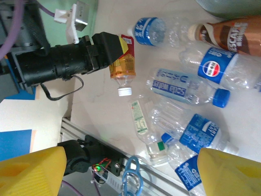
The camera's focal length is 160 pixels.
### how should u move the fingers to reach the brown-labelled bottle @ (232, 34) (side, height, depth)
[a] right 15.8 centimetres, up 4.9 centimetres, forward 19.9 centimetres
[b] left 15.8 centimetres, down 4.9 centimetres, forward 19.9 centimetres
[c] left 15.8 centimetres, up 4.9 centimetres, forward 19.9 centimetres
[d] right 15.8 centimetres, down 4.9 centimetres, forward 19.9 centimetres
a

